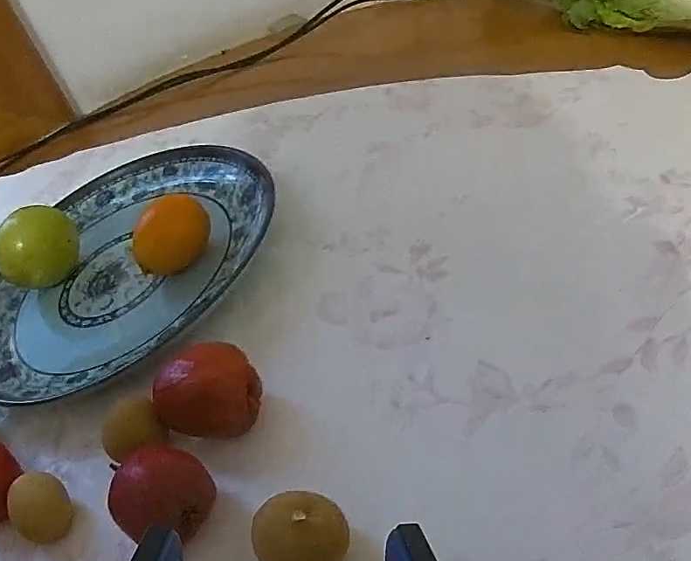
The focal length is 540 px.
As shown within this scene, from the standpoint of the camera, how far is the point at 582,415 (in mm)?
147

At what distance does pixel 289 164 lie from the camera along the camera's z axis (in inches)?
11.36

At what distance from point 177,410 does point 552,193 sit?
176 mm

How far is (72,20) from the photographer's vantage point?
445mm

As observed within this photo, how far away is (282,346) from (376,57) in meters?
0.295

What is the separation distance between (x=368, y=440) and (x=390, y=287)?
65mm

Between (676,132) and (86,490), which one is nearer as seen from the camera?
(86,490)

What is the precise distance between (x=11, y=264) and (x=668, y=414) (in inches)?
11.20

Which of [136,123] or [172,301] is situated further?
[136,123]

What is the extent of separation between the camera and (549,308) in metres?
0.179

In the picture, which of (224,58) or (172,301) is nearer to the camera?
(172,301)

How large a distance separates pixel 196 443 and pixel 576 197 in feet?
0.599

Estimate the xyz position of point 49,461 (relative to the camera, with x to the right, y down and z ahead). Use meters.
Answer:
(-0.114, 0.066, 0.177)

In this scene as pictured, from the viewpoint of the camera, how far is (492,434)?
0.492ft

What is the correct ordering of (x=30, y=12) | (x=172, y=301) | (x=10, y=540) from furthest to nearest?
(x=30, y=12) → (x=172, y=301) → (x=10, y=540)

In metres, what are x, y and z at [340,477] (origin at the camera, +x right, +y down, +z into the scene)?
(-0.001, 0.057, 0.150)

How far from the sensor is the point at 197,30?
1.640 feet

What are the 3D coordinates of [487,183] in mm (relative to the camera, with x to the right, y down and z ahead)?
(64, -45, 237)

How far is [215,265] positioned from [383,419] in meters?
0.108

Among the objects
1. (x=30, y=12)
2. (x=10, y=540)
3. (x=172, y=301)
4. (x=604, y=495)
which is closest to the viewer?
(x=604, y=495)

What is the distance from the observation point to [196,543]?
0.468 ft

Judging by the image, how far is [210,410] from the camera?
155 mm

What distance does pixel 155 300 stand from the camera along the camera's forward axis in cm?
22.3
